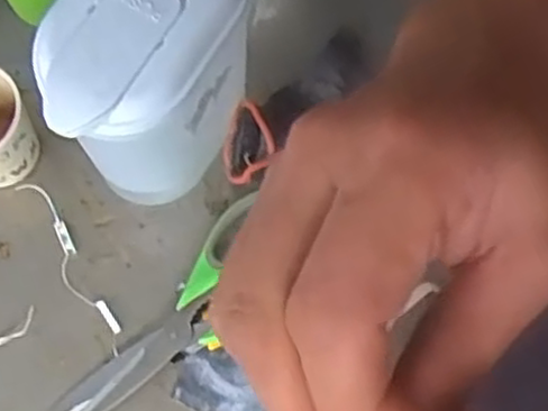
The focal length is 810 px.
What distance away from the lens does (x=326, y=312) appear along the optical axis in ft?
0.545

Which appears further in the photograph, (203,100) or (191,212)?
(191,212)

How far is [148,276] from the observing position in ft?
1.924

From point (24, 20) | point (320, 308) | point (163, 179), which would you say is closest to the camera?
point (320, 308)

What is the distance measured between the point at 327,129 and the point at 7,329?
44.6 cm

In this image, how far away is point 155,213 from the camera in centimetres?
59.0

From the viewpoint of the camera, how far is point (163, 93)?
0.429 metres

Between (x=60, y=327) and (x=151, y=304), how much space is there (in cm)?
6.6

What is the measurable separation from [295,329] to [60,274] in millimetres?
440

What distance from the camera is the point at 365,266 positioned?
0.544ft

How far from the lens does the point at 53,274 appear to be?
57.8 cm

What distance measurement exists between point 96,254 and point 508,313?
1.402 ft

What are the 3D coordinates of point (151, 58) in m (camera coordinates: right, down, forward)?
(-0.066, -0.078, 0.427)

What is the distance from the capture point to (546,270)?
0.203m

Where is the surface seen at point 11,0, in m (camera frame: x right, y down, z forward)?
(-0.197, -0.154, 0.592)

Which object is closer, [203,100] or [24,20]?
[203,100]

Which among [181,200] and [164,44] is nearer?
[164,44]

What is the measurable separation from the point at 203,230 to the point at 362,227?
0.431 m

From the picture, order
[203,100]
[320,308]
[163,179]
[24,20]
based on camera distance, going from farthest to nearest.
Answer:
[24,20], [163,179], [203,100], [320,308]

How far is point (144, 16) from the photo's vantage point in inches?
16.94

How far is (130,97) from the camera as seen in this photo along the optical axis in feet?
1.386

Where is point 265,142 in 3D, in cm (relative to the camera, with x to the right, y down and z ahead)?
(-0.6, -4.5, 56.6)

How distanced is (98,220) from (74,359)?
0.101 m
